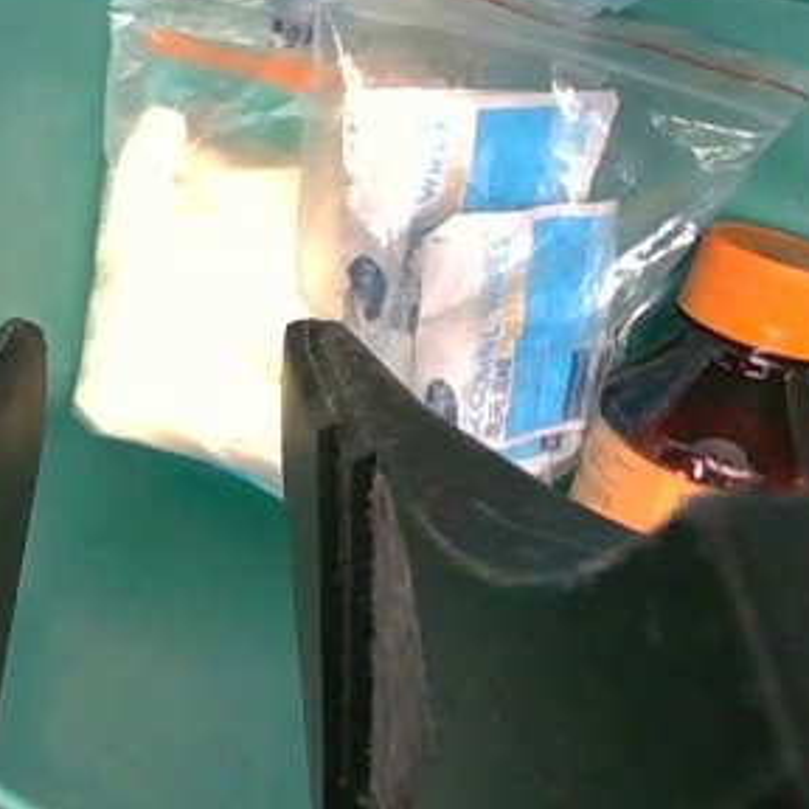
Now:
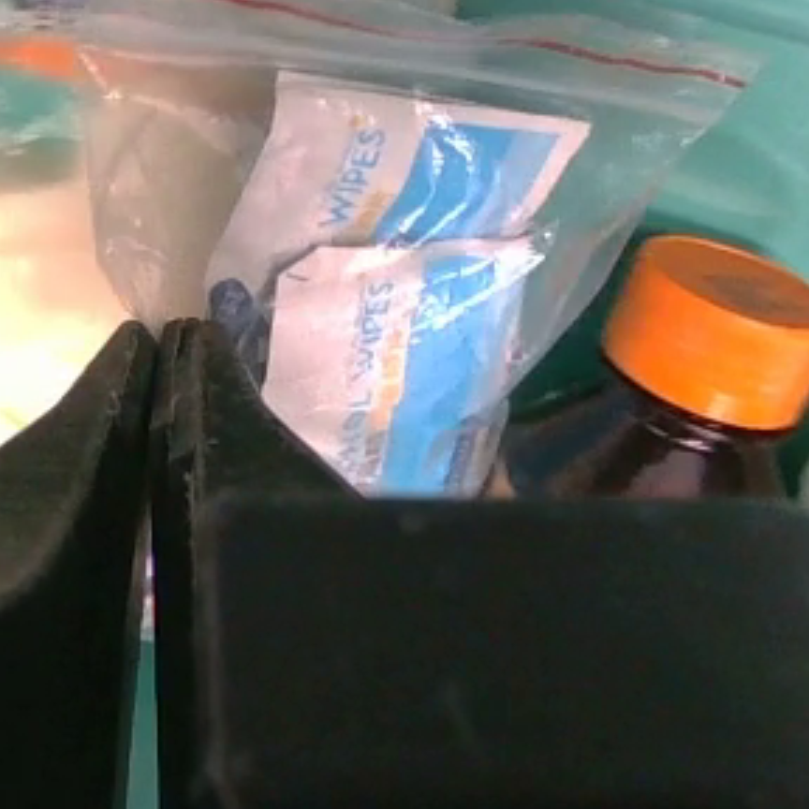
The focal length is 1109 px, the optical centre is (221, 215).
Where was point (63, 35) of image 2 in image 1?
[302, 51]
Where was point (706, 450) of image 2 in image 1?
[762, 379]
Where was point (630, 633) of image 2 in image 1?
on the gripper
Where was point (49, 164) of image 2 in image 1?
[275, 142]
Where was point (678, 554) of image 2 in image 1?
on the gripper
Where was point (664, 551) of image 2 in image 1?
on the gripper
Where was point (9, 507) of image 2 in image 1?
on the gripper
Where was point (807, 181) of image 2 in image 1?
out of view
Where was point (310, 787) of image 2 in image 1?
on the gripper
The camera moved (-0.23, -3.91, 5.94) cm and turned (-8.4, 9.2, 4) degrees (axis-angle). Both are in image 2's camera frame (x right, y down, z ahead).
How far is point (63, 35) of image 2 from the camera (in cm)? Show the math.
Match in image 1: (302, 51)
Lens distortion: small
With the camera's turn undone = (302, 51) rotated by (8.4, -9.2, -4) degrees = (105, -120)
Disparity in y = -120 - 35 = -155 px
Pixels from centre = -120 - 215 = -335 px
Depth = (focal length × move down - pixels from centre × move ahead) / disparity = (1109 × (-3.91) - (-335) × 5.94) / (-155) = (-4336.19 - (-1989.9)) / (-155) = -2346.29 / (-155) = 15.1 cm
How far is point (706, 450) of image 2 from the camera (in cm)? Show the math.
Match in image 1: (762, 379)
Lens distortion: small
With the camera's turn undone = (762, 379) rotated by (8.4, -9.2, -4) degrees = (556, 181)
Disparity in y = 181 - 450 = -269 px
Pixels from centre = 181 - 215 = -34 px
Depth = (focal length × move down - pixels from centre × move ahead) / disparity = (1109 × (-3.91) - (-34) × 5.94) / (-269) = (-4336.19 - (-201.96)) / (-269) = -4134.23 / (-269) = 15.4 cm
